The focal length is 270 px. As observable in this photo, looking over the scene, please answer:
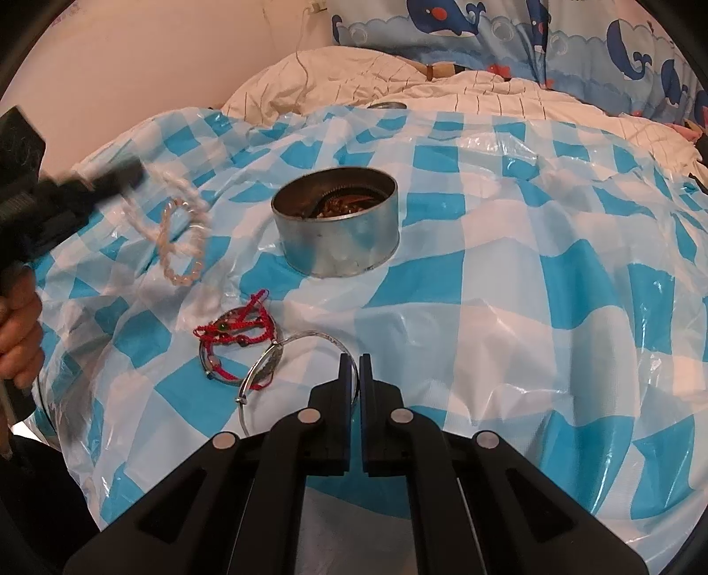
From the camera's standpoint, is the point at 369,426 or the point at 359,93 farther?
the point at 359,93

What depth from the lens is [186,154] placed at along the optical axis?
0.368 meters

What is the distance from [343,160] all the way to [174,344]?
290 millimetres

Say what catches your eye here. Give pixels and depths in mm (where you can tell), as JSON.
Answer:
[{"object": "blue-and-white checked plastic sheet", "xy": [509, 309], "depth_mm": 127}, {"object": "whale-print blue cover", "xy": [509, 31]}, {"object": "round metal tin", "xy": [338, 221], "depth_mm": 164}, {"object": "small metal lid", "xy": [389, 105]}, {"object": "red cord bracelet", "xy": [234, 331]}, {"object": "silver bangle", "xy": [274, 366]}]

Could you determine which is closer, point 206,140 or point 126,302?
point 126,302

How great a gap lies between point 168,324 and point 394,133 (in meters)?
0.438

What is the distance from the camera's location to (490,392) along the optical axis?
0.377 ft

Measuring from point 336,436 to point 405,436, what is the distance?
2.0 cm

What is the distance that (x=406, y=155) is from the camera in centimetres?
29.5

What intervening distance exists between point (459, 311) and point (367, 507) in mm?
101

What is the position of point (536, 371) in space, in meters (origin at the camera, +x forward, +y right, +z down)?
(0.110, 0.090, 0.037)

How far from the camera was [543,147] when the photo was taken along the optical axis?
0.281 m

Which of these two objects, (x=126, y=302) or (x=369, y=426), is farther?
(x=126, y=302)

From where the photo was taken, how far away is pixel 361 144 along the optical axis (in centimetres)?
36.0

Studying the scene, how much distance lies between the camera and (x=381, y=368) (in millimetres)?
142

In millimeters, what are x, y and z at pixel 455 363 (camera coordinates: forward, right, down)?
(124, 49, 33)

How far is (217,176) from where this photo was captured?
34.0 centimetres

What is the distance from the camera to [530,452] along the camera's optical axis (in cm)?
8.7
